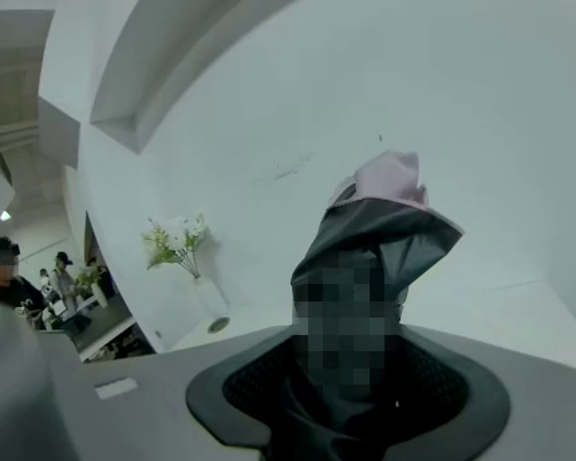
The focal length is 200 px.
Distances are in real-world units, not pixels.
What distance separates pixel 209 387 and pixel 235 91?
1.438 ft

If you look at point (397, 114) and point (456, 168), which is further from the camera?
point (397, 114)

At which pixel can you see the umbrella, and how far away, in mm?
(375, 229), 86 mm

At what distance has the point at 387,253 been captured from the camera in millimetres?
82

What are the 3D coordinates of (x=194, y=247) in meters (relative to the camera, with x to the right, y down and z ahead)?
(-0.234, 0.041, 0.510)

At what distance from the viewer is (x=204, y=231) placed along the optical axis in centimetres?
53.2

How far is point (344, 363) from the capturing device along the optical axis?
7.7 centimetres

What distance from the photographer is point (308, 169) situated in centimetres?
32.1

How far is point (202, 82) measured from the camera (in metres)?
0.392

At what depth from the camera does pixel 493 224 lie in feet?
0.605

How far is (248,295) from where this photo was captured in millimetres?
539

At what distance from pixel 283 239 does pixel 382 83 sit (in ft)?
1.027

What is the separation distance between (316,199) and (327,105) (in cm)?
14.9

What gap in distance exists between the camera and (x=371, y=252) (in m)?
0.088

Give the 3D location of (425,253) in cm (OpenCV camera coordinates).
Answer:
(5.9, 1.1, 7.4)

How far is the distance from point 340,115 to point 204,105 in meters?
0.320

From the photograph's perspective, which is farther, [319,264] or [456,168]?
[456,168]

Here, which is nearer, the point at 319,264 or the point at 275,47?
the point at 319,264
